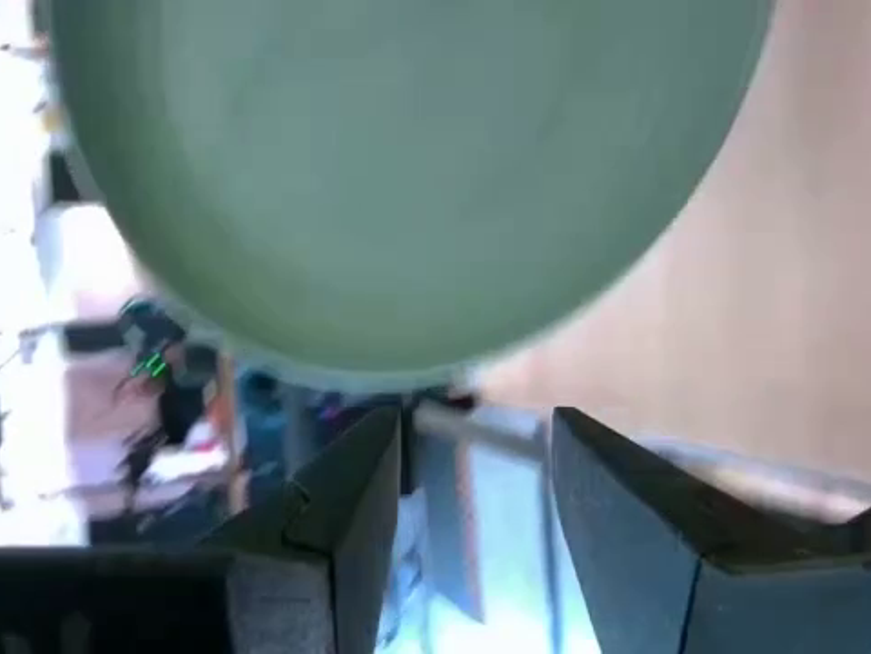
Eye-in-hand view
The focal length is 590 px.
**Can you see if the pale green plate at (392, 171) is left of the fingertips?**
Yes

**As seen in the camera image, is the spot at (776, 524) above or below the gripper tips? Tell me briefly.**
The spot at (776, 524) appears below the gripper tips in the camera image.

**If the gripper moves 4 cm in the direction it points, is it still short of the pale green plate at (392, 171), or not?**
Yes

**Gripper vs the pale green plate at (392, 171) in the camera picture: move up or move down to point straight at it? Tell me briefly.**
Needs to go up.

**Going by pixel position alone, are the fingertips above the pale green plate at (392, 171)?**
No.

